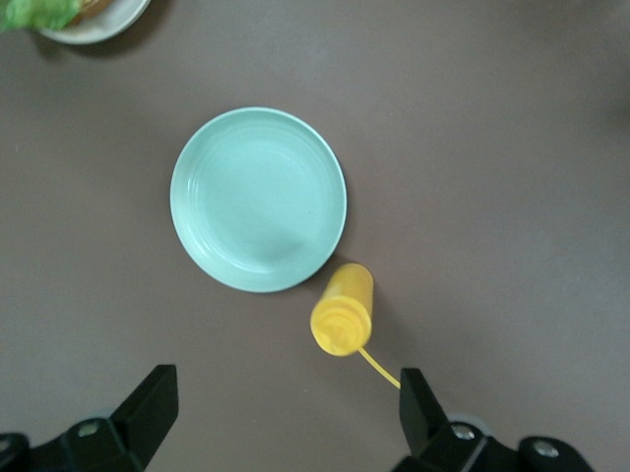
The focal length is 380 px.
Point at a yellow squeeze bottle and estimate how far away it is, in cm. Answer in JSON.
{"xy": [342, 314], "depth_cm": 29.0}
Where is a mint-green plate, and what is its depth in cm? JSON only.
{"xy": [259, 187], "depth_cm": 42.9}
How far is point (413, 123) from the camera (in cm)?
39.8
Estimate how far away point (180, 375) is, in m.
0.489
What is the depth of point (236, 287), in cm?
42.9
